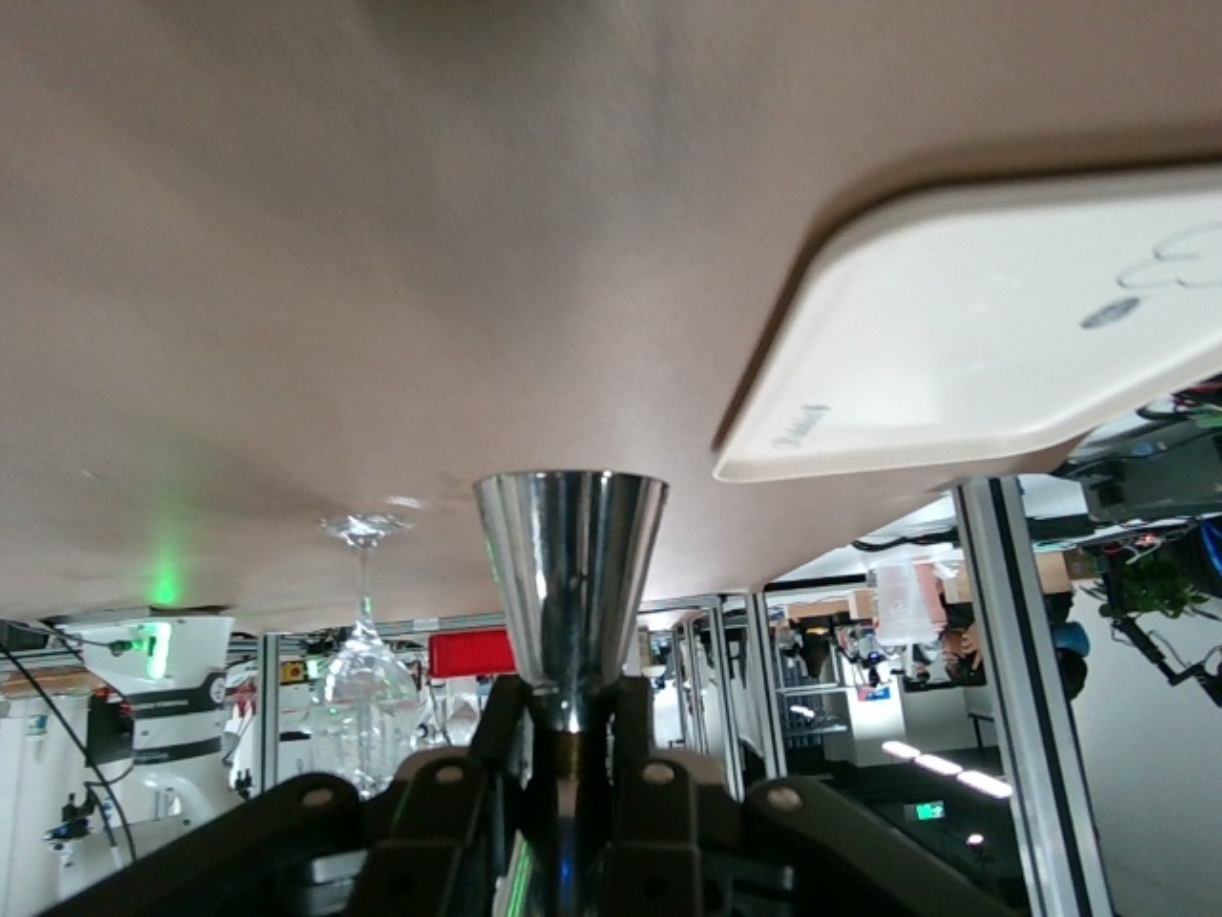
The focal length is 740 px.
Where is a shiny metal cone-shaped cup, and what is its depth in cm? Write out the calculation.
Position in the image: (569, 535)
Endpoints: (571, 472), (571, 732)
Size in the image = 732 − 472 = 260 px
Real size ≈ 4.8 cm
Distance = focal length × real size ÷ size in the image = 740 × 4.8 ÷ 260 = 13.7 cm
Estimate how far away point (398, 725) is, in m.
0.567
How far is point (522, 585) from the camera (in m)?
0.141
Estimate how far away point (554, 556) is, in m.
0.138
